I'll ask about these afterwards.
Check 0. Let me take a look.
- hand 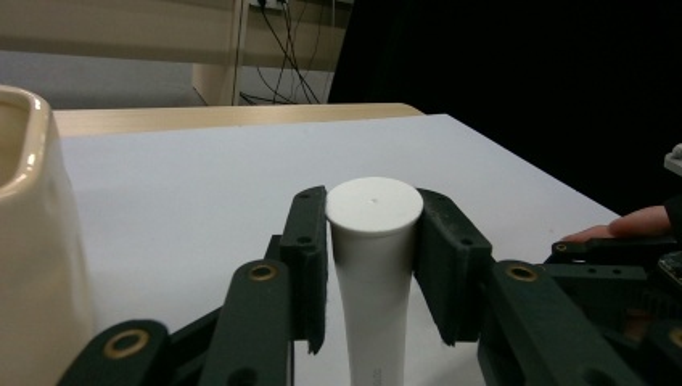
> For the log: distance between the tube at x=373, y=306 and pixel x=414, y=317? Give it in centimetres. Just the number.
16
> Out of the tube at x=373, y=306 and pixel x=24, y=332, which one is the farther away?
pixel x=24, y=332
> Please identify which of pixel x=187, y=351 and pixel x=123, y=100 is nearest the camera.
pixel x=187, y=351
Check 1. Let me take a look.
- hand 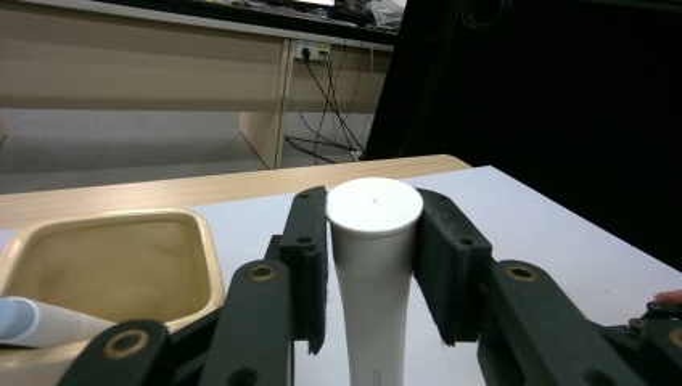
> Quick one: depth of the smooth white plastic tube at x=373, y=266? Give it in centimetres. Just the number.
9
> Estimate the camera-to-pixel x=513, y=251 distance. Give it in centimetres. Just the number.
43
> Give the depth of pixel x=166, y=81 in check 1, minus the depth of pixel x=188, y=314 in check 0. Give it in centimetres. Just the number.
124
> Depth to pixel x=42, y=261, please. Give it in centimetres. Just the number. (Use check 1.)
17
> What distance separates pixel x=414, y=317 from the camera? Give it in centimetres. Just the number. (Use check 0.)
24
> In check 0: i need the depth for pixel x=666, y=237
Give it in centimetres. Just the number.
18
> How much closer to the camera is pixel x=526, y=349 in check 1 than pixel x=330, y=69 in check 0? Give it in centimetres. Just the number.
182
